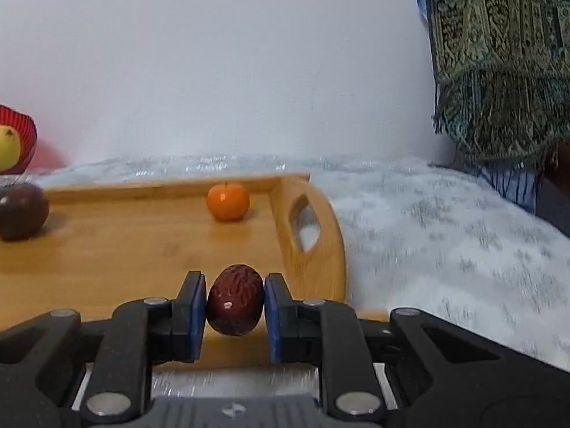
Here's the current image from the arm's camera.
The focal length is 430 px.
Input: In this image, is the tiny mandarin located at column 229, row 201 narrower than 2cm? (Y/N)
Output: N
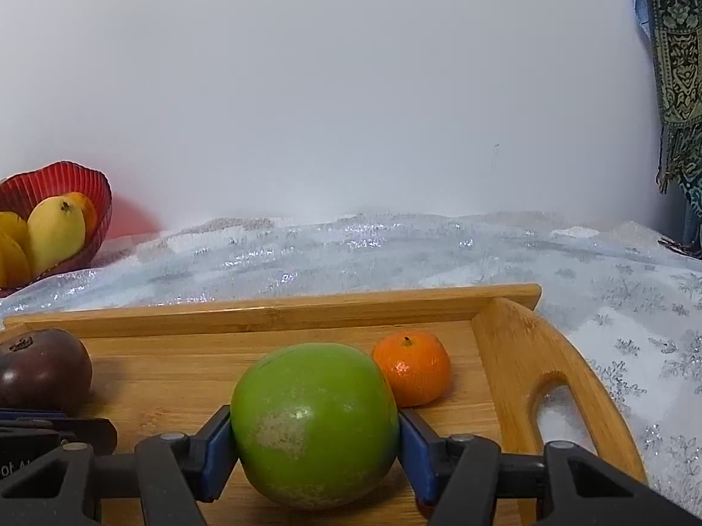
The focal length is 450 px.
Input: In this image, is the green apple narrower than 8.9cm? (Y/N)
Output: Y
